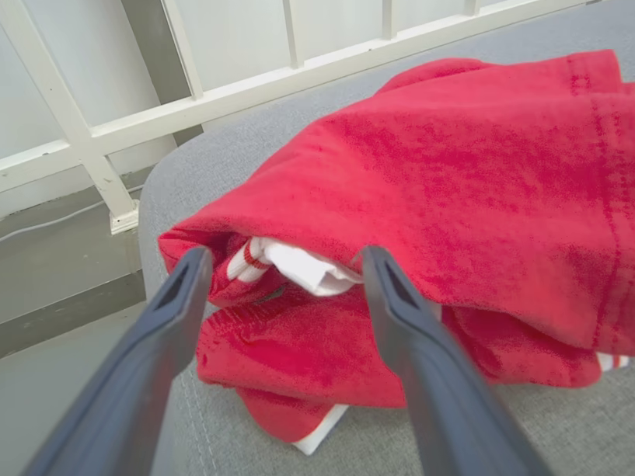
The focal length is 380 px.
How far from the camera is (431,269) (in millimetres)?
129

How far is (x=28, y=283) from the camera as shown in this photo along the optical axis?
0.601 meters

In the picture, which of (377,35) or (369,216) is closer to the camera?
(369,216)

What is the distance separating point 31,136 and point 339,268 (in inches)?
33.99

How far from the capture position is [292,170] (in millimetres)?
148

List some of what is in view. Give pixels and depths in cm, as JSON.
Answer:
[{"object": "clothing", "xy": [475, 197], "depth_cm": 13.4}]

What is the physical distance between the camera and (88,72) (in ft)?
2.289

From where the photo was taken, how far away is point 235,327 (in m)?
0.156

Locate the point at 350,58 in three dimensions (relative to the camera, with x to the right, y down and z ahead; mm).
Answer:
(57, -314, 670)

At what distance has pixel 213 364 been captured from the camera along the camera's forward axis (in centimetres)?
15.0

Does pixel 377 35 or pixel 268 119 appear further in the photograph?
pixel 377 35

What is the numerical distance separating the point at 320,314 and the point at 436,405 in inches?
3.13

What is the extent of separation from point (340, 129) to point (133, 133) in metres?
0.543

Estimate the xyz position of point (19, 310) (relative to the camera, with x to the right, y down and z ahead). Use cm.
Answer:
(-47.9, 11.8, 55.9)

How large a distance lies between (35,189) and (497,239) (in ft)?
3.104

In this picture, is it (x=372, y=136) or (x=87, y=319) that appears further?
(x=87, y=319)

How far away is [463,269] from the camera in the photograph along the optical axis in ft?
0.413

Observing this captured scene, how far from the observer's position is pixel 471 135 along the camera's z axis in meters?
0.135
